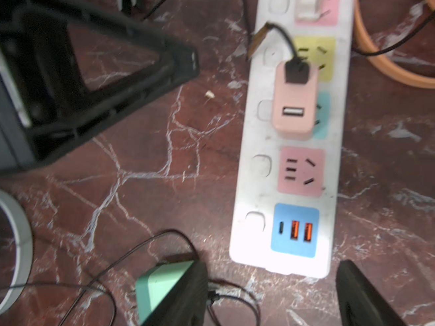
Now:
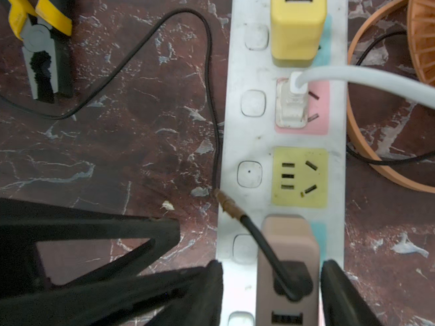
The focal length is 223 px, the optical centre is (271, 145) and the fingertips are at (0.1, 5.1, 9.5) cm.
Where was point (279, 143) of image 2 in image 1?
[297, 31]
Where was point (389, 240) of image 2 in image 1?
[386, 127]
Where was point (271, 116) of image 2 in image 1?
[292, 12]
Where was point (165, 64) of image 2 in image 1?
out of view
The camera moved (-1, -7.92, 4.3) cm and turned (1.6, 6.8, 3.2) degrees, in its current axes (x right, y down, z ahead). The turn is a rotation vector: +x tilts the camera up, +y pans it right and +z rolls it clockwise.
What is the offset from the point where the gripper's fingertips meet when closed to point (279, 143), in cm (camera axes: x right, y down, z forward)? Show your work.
In image 1: (297, 31)
Lens distortion: small, but non-square pixels can throw off triangulation
Depth ≈ 14.1 cm
Right of the camera = (x - centre x) · depth / focal length = (279 - 271) · 14.1 / 223 = 0.5 cm
Down from the camera = (y - centre y) · depth / focal length = (143 - 145) · 14.1 / 223 = -0.1 cm
Offset = (right, down, depth) - fingertips = (0.5, -0.1, 14.1) - (0.1, 5.1, 9.5) = (0.4, -5.2, 4.6) cm
Would the fingertips close on that exact spot? no
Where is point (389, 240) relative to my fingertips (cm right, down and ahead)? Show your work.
In image 1: (386, 127)
Lens distortion: small
With the camera's turn undone = (386, 127) rotated by (-1.6, -6.8, -3.2) degrees = (353, 129)
Shift in y = 129 - 240 = -111 px
Pixels from centre = 129 - 145 = -16 px
Depth = (focal length · move down - pixels from centre · move ahead) / shift = (223 · (-7.92) - (-16) · 4.3) / (-111) = (-1766.16 - (-68.8)) / (-111) = -1697.36 / (-111) = 15.3 cm
Right of the camera ≈ 8.1 cm
Down from the camera ≈ 6.1 cm
Offset = (right, down, depth) - fingertips = (8.1, 6.1, 15.3) - (0.1, 5.1, 9.5) = (8.0, 1.0, 5.8) cm
Would the fingertips close on that exact spot? no
